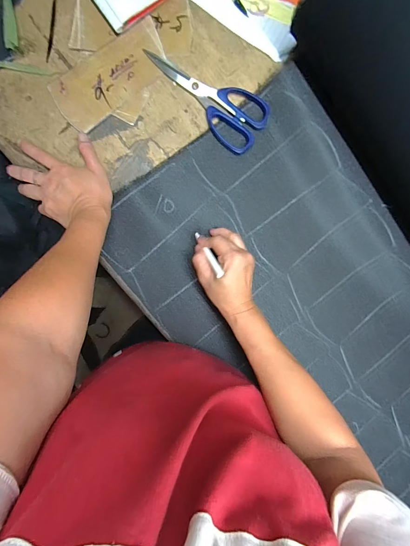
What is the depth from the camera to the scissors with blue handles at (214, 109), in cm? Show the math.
Edge pixels: (143, 50), (262, 129)
Actual size parallel to the image plane ≈ 19.9 cm
Size in the image = √((262 - 143)² + (129 - 50)²) = 143 px
Focal length ≈ 280 px
Distance from the camera = focal length × actual size / size in the image = 280 × 19.9 / 143 = 39.0 cm
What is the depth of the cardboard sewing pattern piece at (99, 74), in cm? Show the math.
Edge pixels: (61, 114), (162, 45)
Actual size parallel to the image plane ≈ 16.4 cm
Size in the image = √((162 - 61)² + (114 - 45)²) = 122 px
Distance from the camera = focal length × actual size / size in the image = 280 × 16.4 / 122 = 37.6 cm
